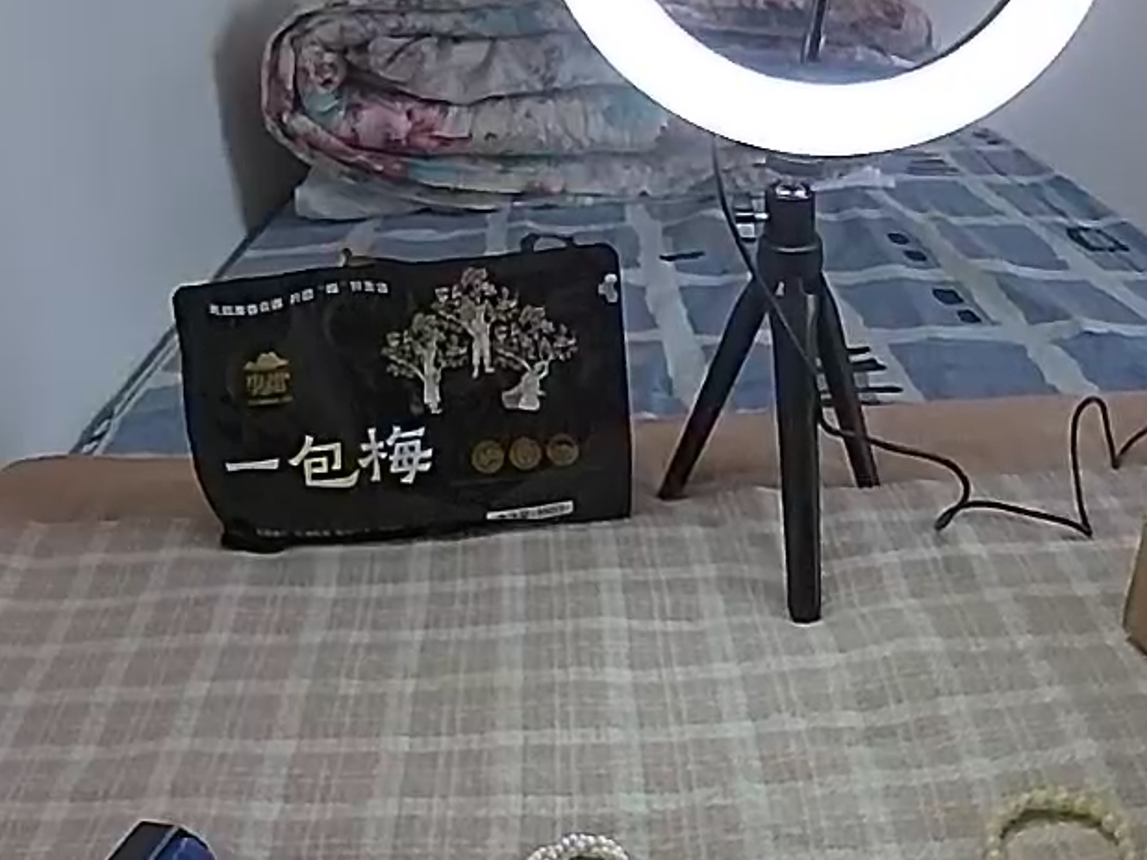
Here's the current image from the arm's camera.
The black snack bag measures 14.4 cm across.
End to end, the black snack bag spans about 23.4 cm.
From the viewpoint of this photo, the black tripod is 54.1 cm away.
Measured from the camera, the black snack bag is 57.7 cm away.
